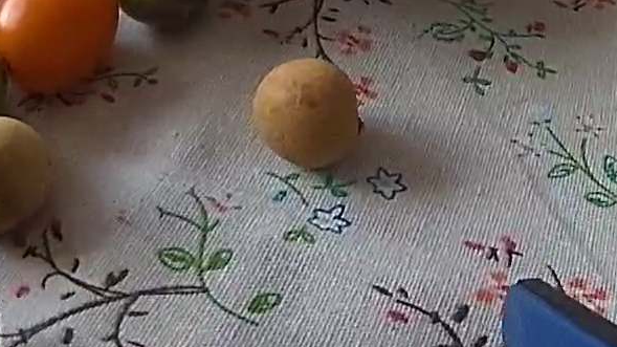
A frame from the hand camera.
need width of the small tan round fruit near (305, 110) Just about 2.4 centimeters.
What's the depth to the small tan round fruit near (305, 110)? The camera is 17.3 centimeters from the small tan round fruit near (305, 110).
